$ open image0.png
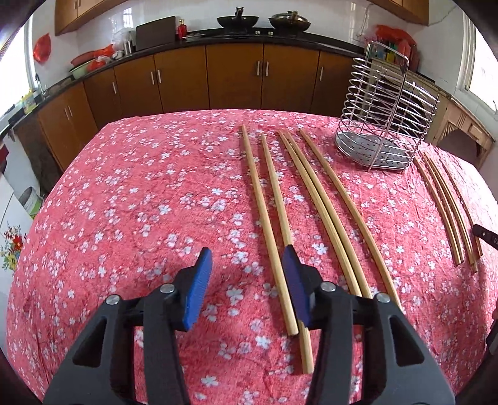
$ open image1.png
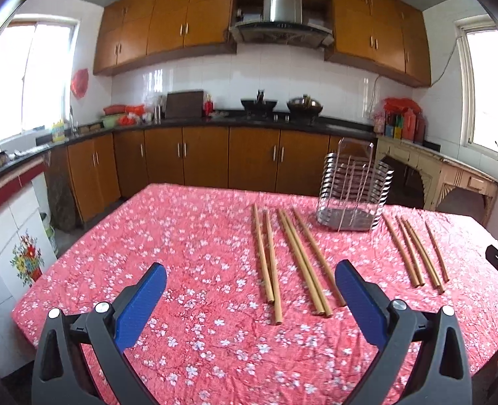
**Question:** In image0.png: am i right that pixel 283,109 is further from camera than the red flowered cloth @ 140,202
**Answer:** Yes.

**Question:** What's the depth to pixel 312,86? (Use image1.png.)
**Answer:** 167.4 cm.

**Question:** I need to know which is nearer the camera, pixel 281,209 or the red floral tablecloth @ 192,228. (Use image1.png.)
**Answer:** The red floral tablecloth @ 192,228.

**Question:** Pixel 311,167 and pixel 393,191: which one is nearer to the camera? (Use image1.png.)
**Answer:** Pixel 393,191.

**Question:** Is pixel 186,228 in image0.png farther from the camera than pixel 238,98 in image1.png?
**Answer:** No.

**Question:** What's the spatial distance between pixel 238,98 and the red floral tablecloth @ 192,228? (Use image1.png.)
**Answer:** 179.5 cm.

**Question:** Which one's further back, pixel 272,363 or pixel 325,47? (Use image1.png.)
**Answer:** Pixel 325,47.

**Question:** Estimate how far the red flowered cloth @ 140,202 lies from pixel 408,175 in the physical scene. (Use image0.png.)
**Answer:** 35.9 cm.

